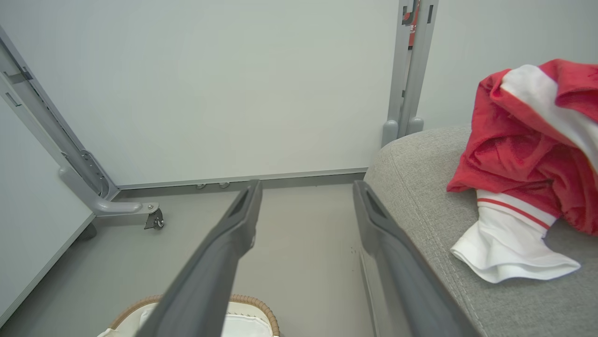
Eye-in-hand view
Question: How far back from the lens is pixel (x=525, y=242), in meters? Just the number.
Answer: 0.181

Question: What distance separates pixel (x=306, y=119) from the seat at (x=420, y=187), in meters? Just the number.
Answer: 0.406

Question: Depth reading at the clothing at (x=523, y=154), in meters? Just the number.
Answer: 0.181

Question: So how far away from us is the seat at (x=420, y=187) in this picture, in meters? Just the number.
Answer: 0.284

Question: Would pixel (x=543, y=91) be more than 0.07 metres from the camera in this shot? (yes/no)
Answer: yes

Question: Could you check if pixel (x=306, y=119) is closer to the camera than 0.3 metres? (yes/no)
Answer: no

